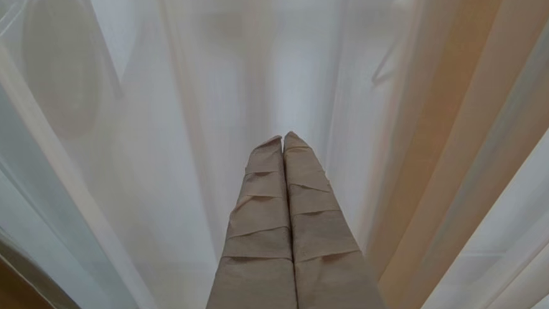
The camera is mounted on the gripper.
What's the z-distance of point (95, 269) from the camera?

Point (95, 269) sits about 35.8 inches away.

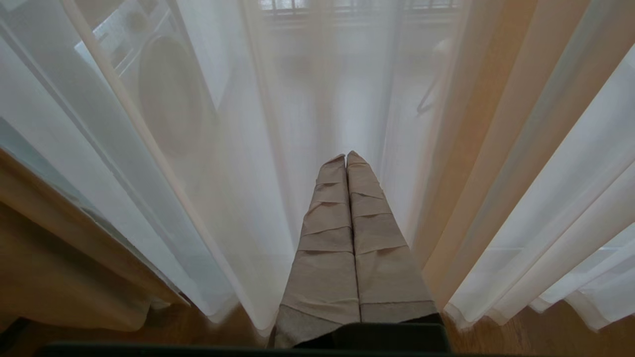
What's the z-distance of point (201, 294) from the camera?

Point (201, 294) sits about 42.6 inches away.

